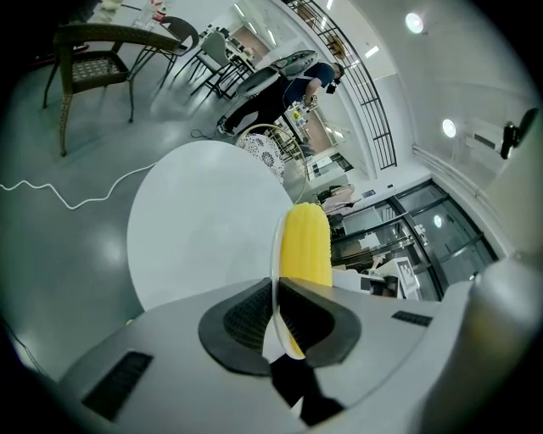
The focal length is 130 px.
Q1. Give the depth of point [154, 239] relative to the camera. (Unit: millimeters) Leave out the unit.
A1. 109

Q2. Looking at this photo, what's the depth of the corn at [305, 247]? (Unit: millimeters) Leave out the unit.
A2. 123

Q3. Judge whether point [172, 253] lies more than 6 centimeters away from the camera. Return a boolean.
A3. True

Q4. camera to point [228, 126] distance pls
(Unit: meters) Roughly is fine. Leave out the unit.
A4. 1.44

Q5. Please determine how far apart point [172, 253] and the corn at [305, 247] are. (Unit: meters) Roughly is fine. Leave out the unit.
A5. 0.15

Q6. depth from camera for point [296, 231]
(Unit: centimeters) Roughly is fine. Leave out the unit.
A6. 13

